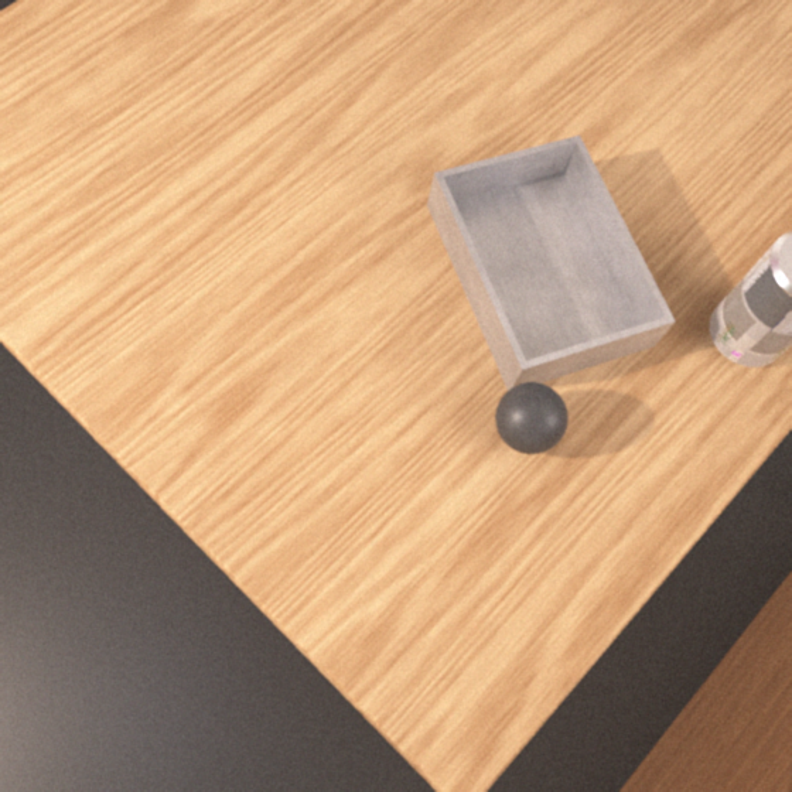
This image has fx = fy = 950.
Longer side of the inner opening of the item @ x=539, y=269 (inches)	6.9
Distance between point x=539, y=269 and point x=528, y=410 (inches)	6.3
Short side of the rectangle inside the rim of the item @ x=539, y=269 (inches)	4.9
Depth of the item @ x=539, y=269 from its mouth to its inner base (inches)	1.7
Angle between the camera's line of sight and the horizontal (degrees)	68
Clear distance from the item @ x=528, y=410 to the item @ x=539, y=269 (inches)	0.2
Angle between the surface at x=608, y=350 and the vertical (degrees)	0
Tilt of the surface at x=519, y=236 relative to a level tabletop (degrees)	0
